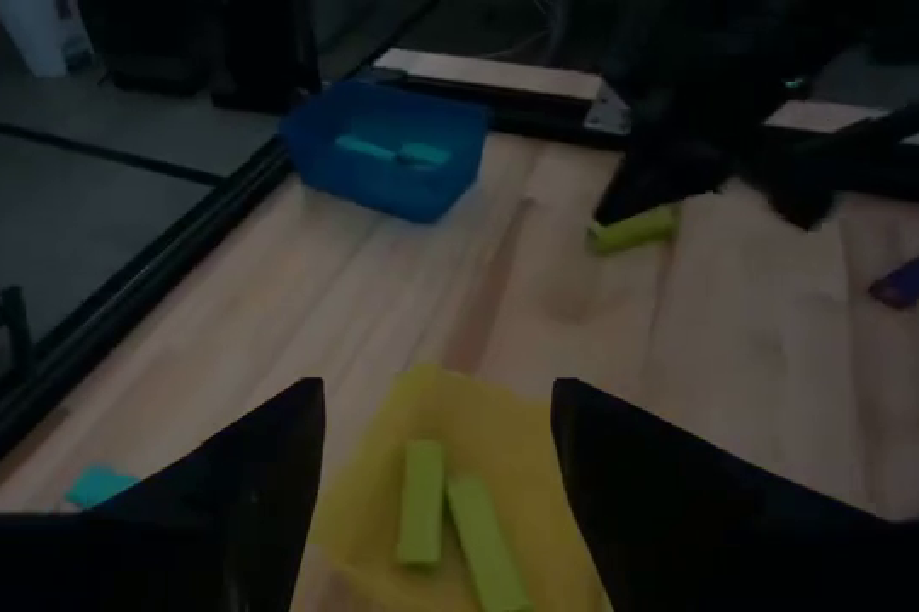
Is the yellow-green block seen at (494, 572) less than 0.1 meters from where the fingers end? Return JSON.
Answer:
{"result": false}
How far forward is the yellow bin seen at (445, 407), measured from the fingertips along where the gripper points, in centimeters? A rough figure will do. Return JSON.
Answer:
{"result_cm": 21}
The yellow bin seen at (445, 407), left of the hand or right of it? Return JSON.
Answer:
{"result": "right"}
